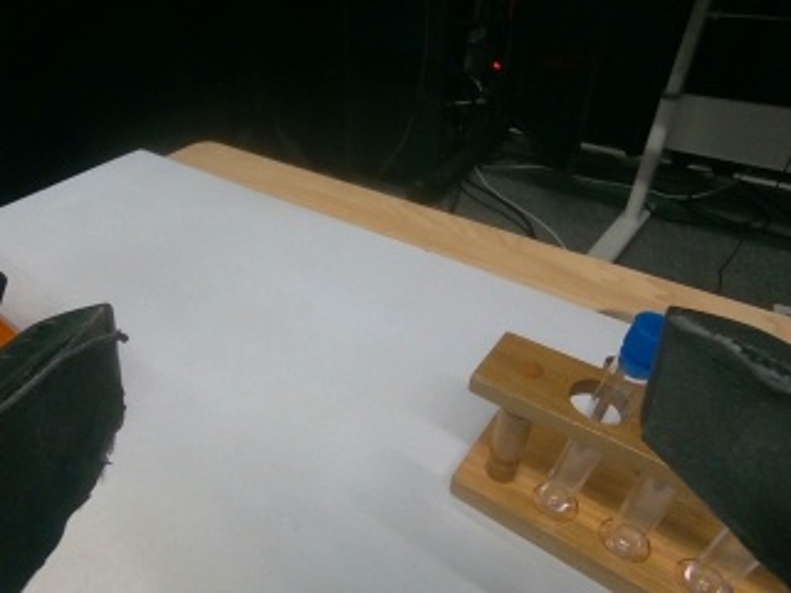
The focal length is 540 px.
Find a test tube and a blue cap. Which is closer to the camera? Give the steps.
Test tube: pixel (725, 564), depth ≈ 20.3 cm
Blue cap: pixel (641, 342), depth ≈ 17.6 cm
Compare the depths: 17.6 < 20.3
Closer: blue cap
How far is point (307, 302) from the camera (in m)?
0.399
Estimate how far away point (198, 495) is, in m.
0.276
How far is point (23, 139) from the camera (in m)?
1.083
